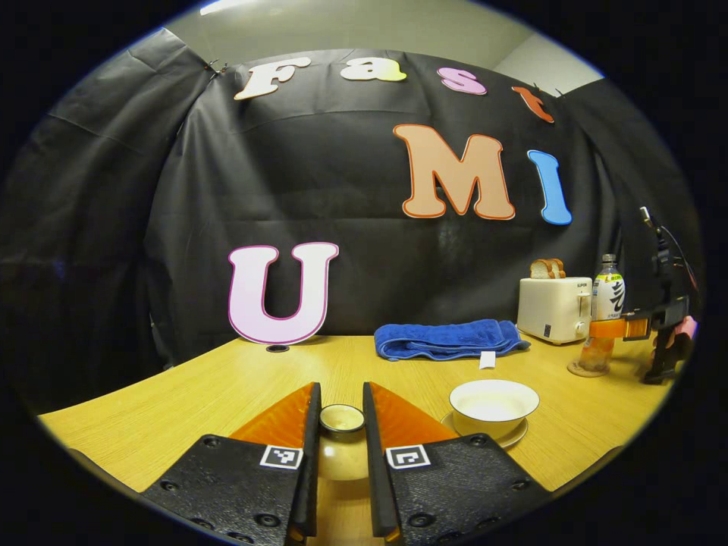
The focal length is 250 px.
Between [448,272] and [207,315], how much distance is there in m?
0.666

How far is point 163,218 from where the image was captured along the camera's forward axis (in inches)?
18.36

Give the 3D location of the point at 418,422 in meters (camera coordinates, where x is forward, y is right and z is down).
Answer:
(0.085, 0.026, 0.073)

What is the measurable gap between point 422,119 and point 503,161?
296 millimetres

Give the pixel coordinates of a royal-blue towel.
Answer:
(449,339)

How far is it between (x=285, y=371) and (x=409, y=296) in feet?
1.296

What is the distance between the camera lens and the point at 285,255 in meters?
0.631

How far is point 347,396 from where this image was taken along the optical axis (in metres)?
0.290

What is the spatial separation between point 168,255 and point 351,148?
0.599m

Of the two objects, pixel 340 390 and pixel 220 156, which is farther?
pixel 220 156

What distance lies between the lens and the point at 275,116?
1.948 ft

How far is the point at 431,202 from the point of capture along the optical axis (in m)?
0.603

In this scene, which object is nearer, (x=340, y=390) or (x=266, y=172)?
(x=340, y=390)

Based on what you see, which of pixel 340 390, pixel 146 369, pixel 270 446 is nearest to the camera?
pixel 270 446

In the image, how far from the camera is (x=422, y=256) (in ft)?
2.069

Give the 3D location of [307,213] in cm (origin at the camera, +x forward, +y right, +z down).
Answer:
(62.7, -15.1, -18.5)

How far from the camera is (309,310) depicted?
1.939ft

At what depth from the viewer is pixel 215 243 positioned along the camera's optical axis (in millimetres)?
570

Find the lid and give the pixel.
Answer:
(341, 418)
